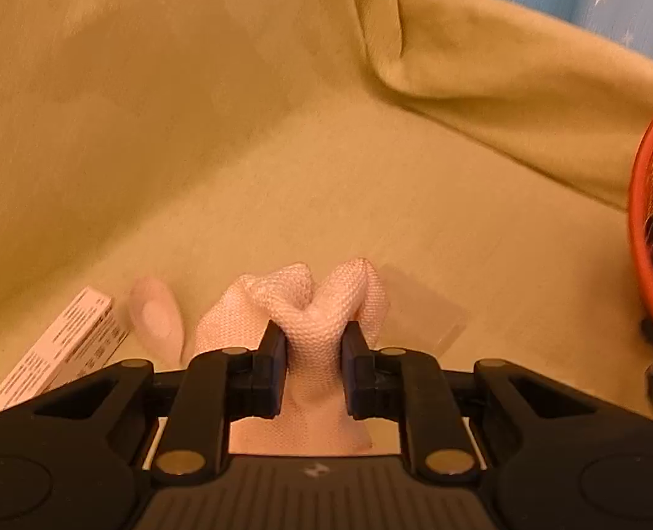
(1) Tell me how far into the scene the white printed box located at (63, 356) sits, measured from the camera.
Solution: The white printed box located at (63, 356) sits 23.9 cm from the camera.
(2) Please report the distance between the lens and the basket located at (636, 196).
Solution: The distance from the camera to the basket located at (636, 196) is 23.2 cm.
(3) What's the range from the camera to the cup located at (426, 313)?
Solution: The cup located at (426, 313) appears at a camera distance of 33.5 cm.
